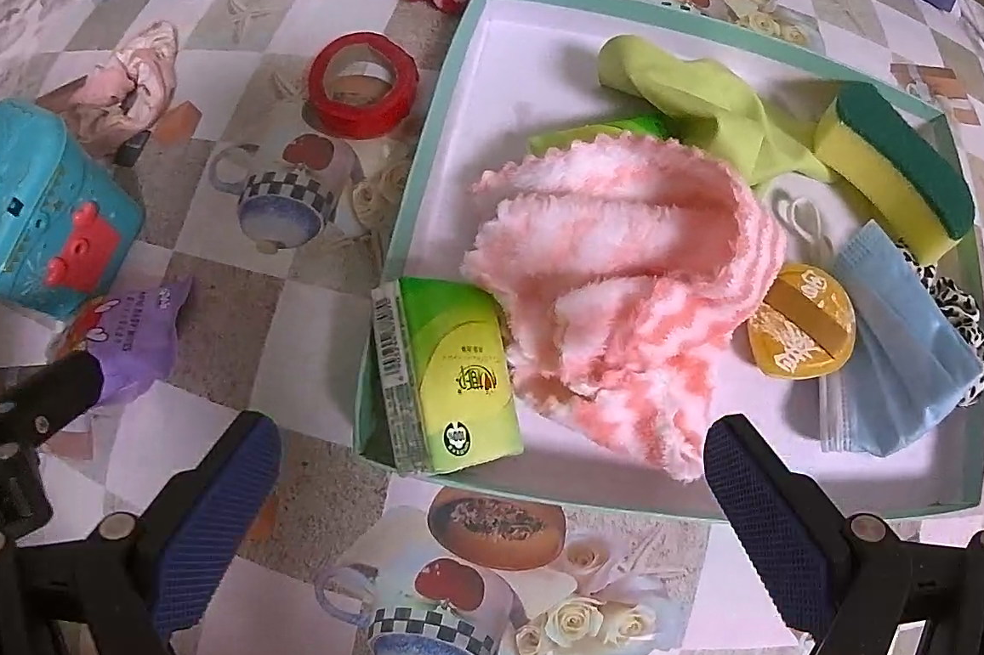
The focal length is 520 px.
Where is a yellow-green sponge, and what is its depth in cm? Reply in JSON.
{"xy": [894, 167], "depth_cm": 18.7}
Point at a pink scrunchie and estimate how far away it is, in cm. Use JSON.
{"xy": [134, 83], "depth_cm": 24.1}
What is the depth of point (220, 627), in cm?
16.2
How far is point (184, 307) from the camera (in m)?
0.212
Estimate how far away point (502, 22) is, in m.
0.260
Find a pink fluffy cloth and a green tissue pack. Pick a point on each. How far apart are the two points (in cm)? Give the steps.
Pink fluffy cloth: at (614, 275), depth ≈ 18.1 cm
Green tissue pack: at (453, 369), depth ≈ 16.3 cm
Difference across the image ≈ 6.3 cm
Depth difference = 18.1 - 16.3 = 1.8 cm
Total distance = sqrt(difference across the image^2 + depth difference^2) = sqrt(6.3^2 + 1.8^2) = 6.6 cm
